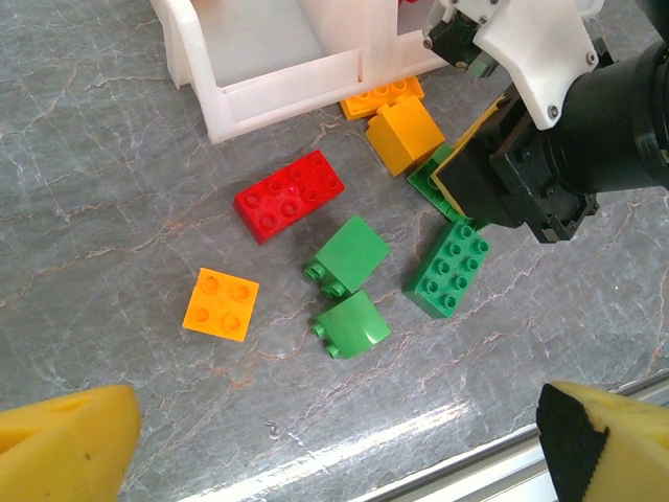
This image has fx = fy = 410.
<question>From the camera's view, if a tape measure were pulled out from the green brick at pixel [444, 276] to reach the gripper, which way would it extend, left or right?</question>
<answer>left</answer>
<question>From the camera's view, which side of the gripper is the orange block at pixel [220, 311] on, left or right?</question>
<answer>left</answer>
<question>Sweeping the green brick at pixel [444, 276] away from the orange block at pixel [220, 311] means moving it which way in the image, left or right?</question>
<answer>right</answer>
